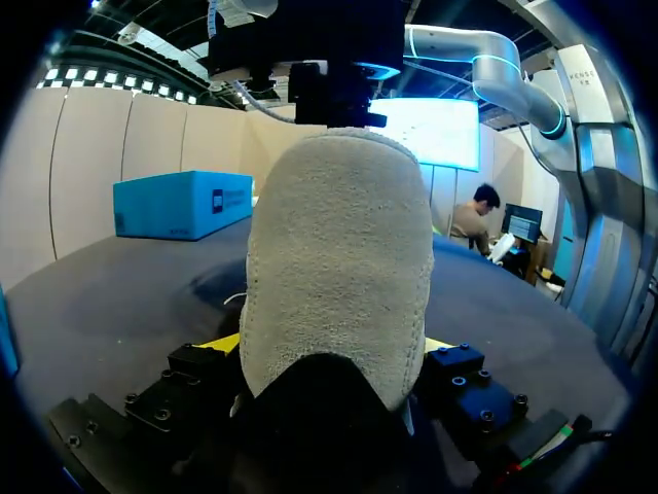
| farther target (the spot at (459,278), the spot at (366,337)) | spot at (459,278) |
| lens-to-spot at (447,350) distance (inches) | 3.2 |
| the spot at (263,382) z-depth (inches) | 2.8 |
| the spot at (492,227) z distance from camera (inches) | 79.3 |
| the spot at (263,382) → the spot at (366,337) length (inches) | 1.7 |
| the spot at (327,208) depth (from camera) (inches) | 2.9 |
